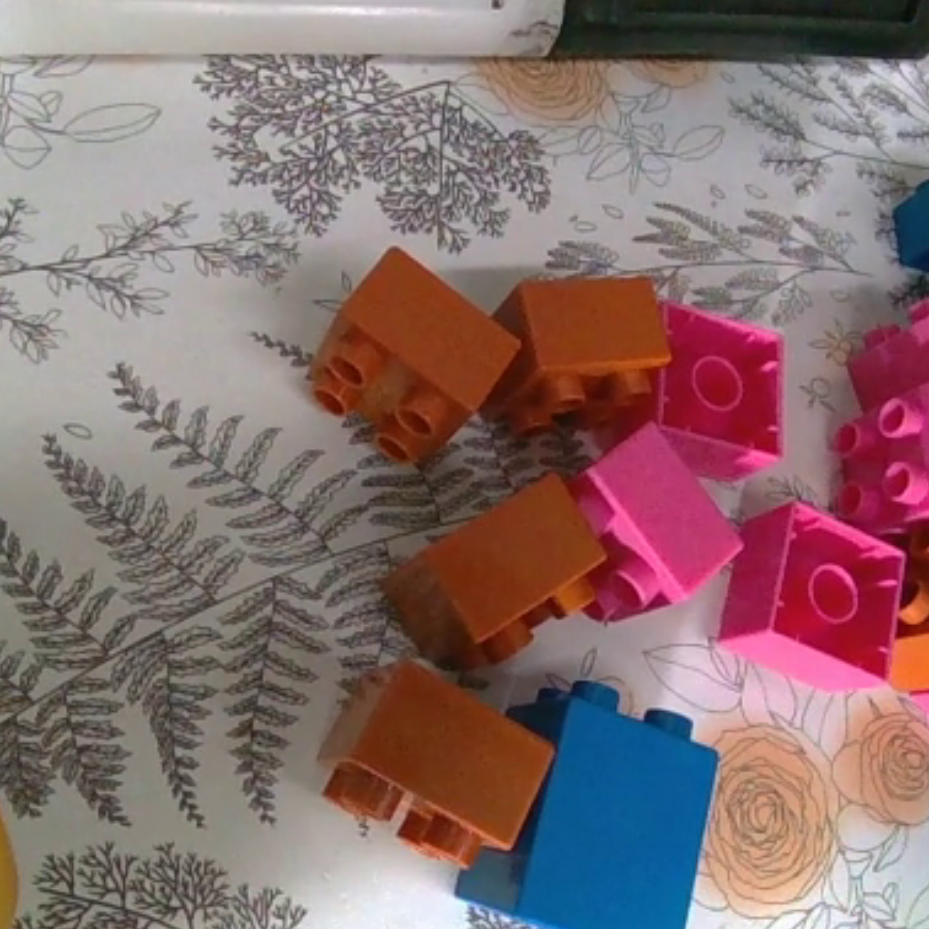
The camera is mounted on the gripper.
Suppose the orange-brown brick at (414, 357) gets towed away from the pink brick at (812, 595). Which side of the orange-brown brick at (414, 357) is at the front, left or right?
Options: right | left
left
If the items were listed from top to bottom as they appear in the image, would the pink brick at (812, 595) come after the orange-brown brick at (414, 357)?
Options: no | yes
yes
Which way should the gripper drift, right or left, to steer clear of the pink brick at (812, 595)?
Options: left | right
left
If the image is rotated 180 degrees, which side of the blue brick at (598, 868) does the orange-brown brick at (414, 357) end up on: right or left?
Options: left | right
right
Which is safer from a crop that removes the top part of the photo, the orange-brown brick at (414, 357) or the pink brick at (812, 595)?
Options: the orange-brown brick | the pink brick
the pink brick
